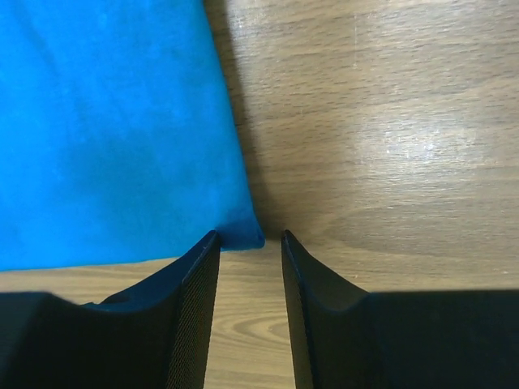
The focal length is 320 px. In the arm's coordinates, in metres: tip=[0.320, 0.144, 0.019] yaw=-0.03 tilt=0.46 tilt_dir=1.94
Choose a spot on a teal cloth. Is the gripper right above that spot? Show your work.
Teal cloth: at (122, 162)
Going straight down, the gripper lands at: (248, 238)
Error right in the image ≈ -0.053 m
Error up in the image ≈ 0.036 m
Image right, in the arm's axes = (cos(yaw), sin(yaw)) = (cos(-0.03), sin(-0.03)) = (1.000, -0.030)
Image up, in the arm's axes = (-sin(yaw), cos(yaw)) = (0.030, 1.000)
Move = error right * image right + error up * image up = -0.053 * (1.000, -0.030) + 0.036 * (0.030, 1.000) = (-0.052, 0.038) m
Goal = tip + move = (0.320, 0.144) + (-0.052, 0.038) = (0.268, 0.182) m
Length of the move = sqrt((-0.052)^2 + 0.038^2) = 0.064 m
Lined up (within 0.02 m)? 0.064 >= 0.02, so no
